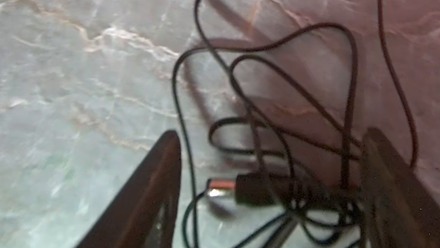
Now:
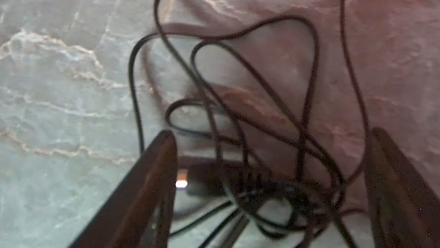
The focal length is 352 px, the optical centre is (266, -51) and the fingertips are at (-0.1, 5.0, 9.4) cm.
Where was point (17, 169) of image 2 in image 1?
[105, 158]
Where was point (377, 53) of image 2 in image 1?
out of view
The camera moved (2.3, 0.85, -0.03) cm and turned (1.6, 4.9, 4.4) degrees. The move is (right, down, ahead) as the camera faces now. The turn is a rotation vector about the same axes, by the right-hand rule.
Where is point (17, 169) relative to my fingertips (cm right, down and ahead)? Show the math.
In image 1: (105, 158)
Lens distortion: small
Corrected for the turn = (105, 158) rotated by (-1.6, -4.9, -4.4) degrees = (82, 195)
Parallax in x = 82 − 17 = 65 px
Pixels from centre = 82 − 266 = -184 px
Depth = (focal length × move right − pixels from centre × move ahead) / parallax = (352 × 2.3 − (-184) × (-0.03)) / 65 = (809.6 − 5.52) / 65 = 804.08 / 65 = 12.4 cm
Right of the camera ≈ -8.8 cm
Down from the camera ≈ 7.3 cm
From the fingertips = (right, down, depth) − fingertips = (-8.8, 7.3, 12.4) − (-0.1, 5.0, 9.4) = (-8.7, 2.3, 3.0) cm
Is that point where the fingertips would close? no
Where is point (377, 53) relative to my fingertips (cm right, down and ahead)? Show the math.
In image 1: out of view, so can't triangulate
Depth by eye ≈ 12.9 cm
Right of the camera ≈ 4.1 cm
Down from the camera ≈ 3.6 cm
From the fingertips = (right, down, depth) − fingertips = (4.1, 3.6, 12.9) − (-0.1, 5.0, 9.4) = (4.2, -1.4, 3.5) cm
Is that point where the fingertips would close? no
